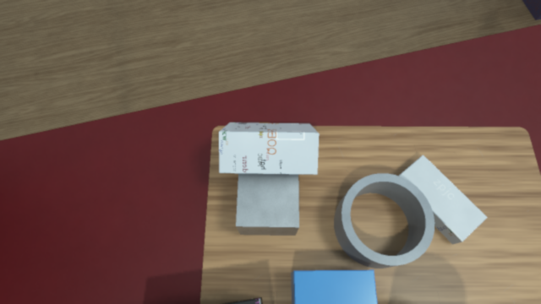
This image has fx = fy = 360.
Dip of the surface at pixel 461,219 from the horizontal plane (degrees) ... 0 deg
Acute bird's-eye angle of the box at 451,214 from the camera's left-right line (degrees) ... 51 deg
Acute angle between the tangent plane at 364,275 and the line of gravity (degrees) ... 89 deg
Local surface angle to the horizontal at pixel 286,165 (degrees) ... 32 deg
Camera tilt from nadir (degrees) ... 21 deg
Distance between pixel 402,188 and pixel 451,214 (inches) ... 2.5 inches
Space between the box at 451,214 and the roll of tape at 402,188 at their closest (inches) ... 0.2 inches
